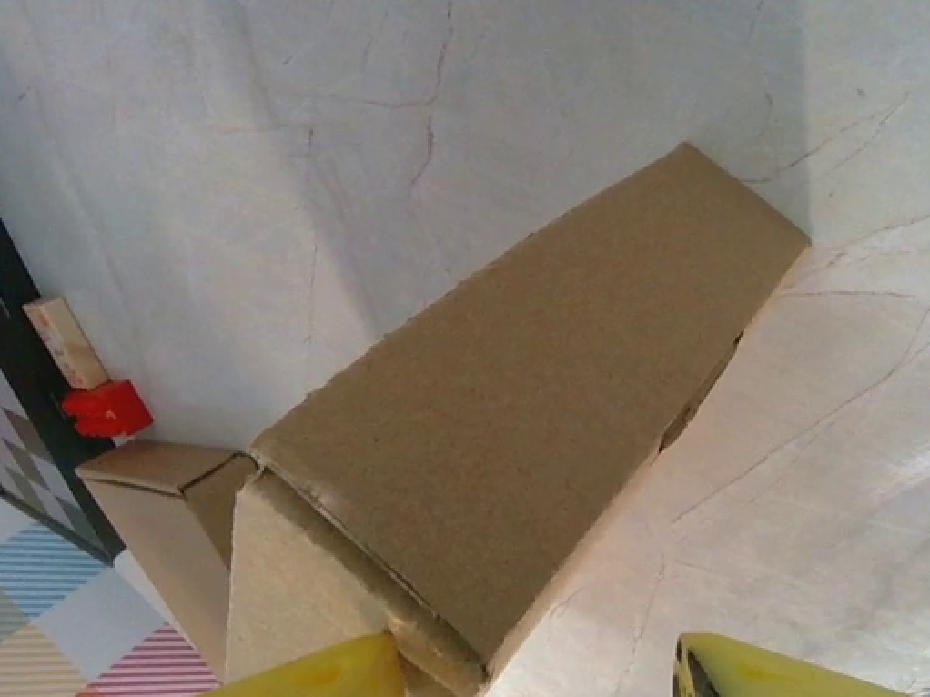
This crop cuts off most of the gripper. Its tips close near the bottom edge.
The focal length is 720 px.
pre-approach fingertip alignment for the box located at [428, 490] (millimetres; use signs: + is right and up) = [-14, +23]
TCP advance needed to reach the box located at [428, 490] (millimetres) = 8
